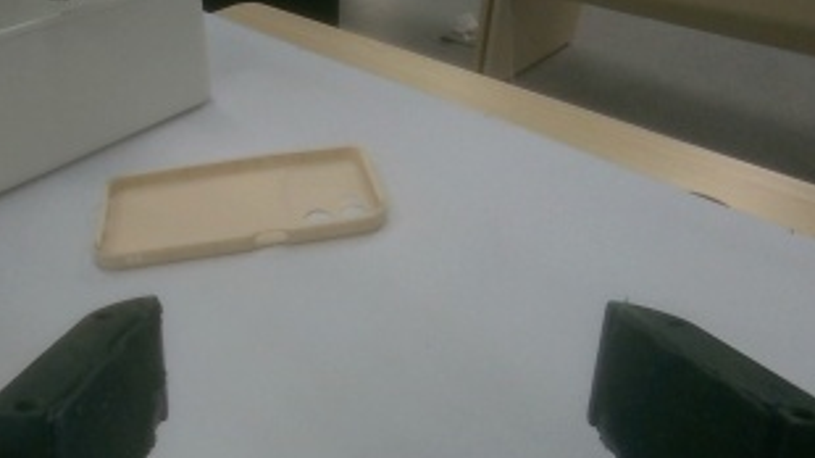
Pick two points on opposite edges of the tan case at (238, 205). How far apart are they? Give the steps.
Physical size ≈ 16.8 cm
Opposite edges: (103, 226), (378, 184)
Size in the image = √((378 - 103)² + (226 - 184)²) = 278 px
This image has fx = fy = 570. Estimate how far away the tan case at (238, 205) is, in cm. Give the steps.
Depth = focal length × physical size / size in the image = 570 × 16.8 / 278 = 34.4 cm
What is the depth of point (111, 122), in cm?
39.8
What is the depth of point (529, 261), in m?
0.305
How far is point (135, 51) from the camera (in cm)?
38.4
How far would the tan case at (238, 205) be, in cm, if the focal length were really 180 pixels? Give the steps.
Depth = focal length × physical size / size in the image = 180 × 16.8 / 278 = 10.9 cm
